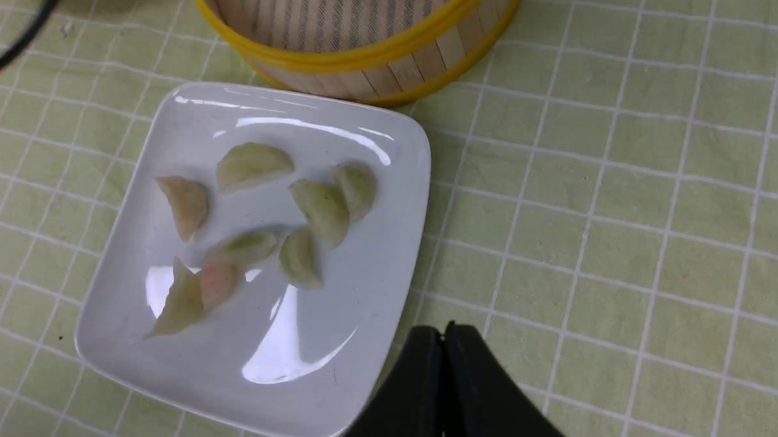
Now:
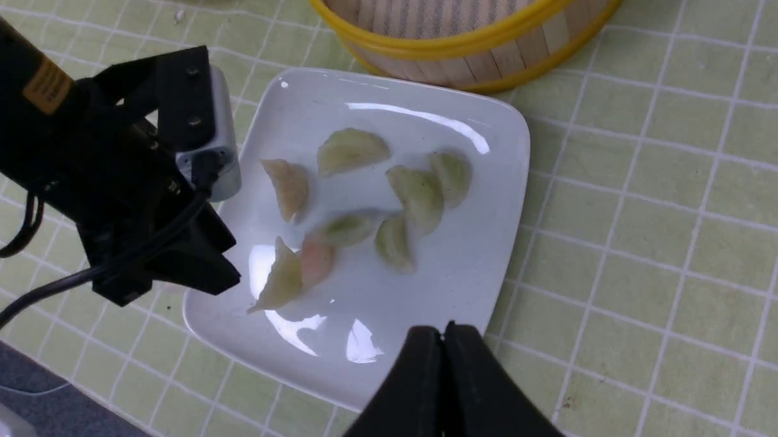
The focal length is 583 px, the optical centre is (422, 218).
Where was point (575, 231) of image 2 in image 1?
[476, 239]
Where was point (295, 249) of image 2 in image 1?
[195, 269]
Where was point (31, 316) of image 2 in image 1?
out of view
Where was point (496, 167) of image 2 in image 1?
[400, 178]
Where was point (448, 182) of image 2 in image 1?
[352, 195]
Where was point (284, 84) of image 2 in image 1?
[179, 99]
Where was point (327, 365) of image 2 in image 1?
[230, 388]
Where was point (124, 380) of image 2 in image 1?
[13, 418]
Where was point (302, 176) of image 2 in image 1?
[201, 193]
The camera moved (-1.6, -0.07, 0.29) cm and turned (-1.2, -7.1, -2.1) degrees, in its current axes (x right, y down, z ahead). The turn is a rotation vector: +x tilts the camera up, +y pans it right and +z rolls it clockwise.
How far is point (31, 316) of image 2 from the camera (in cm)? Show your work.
In image 1: out of view, so can't triangulate
Depth by eye ≈ 53.3 cm
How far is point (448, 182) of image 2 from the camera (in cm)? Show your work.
In image 1: (352, 195)
Lens distortion: small
Without the rotation = (352, 195) rotated by (1.2, 7.1, 2.1) degrees = (426, 182)
Disparity in x = 426 − 448 = -22 px
Pixels from centre = 426 − 422 = 4 px
Depth = (focal length × move right − pixels from centre × move ahead) / disparity = (583 × (-1.6) − 4 × 0.29) / (-22) = (-932.8 − 1.16) / (-22) = -933.96 / (-22) = 42.5 cm
